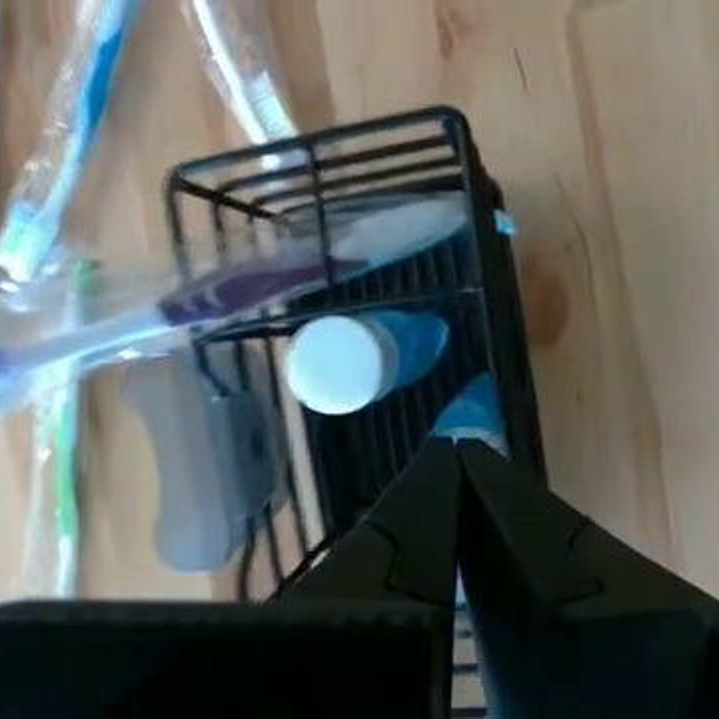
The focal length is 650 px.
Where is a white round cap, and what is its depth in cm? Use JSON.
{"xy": [336, 362], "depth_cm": 14.7}
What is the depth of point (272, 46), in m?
0.249
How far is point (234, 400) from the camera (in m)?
0.166
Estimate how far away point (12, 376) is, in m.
0.118
